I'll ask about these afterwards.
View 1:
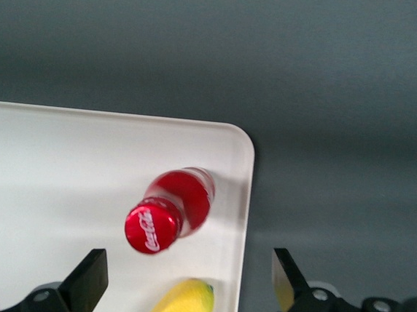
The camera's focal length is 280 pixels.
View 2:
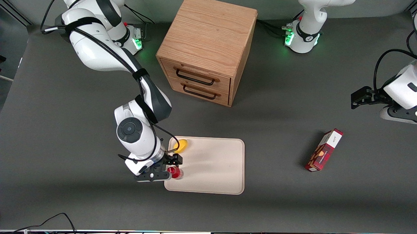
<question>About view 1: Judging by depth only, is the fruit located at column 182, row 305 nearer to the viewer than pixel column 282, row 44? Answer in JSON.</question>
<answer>{"estimate": true}</answer>
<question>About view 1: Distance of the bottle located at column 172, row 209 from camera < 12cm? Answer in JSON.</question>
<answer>{"estimate": false}</answer>
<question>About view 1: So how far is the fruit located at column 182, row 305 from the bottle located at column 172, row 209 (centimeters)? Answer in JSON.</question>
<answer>{"estimate_cm": 17.3}</answer>
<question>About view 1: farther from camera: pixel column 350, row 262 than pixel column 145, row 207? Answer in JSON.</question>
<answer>{"estimate": true}</answer>
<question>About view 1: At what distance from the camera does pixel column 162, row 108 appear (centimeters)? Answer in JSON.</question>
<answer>{"estimate_cm": 32.6}</answer>
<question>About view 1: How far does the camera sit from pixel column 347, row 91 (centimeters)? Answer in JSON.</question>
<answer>{"estimate_cm": 32.1}</answer>
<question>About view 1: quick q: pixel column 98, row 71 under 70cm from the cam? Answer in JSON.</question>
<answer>{"estimate": true}</answer>
